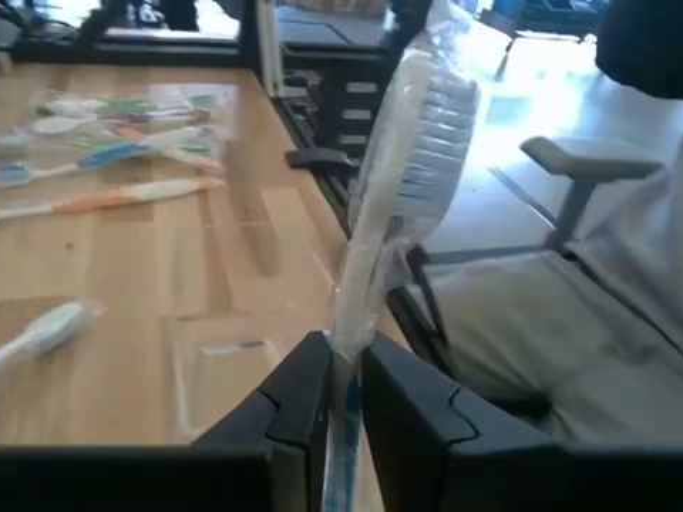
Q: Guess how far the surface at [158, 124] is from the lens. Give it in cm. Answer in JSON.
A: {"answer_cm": 46.3}
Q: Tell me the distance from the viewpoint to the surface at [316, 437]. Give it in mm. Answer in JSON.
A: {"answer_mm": 68}
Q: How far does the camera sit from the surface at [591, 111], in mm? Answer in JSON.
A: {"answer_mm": 3649}
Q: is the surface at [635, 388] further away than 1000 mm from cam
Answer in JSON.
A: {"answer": false}
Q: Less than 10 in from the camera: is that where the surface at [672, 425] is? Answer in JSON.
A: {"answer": false}
